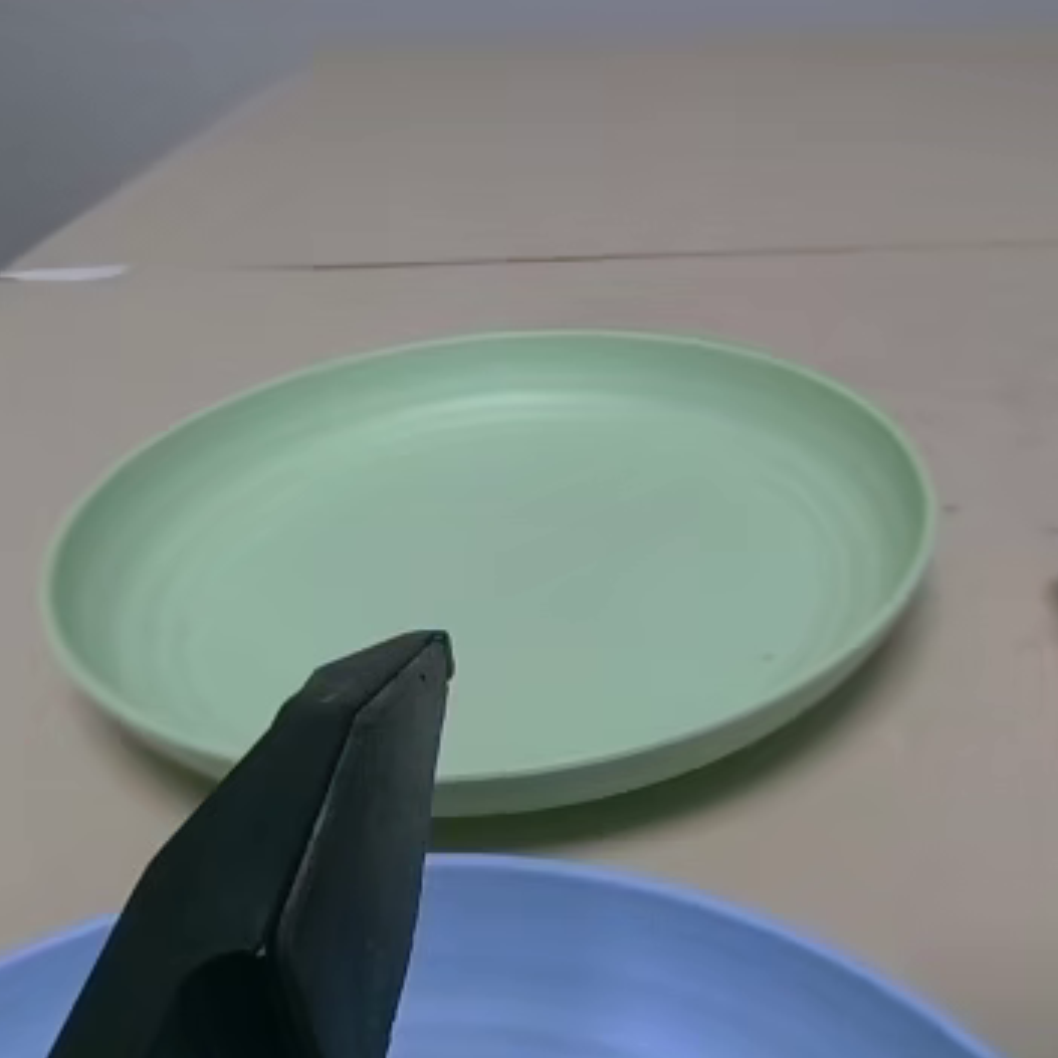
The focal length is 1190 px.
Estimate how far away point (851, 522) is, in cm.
29.3
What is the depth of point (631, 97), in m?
0.83
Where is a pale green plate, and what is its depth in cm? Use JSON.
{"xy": [492, 541], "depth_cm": 29.9}
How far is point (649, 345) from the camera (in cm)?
36.5
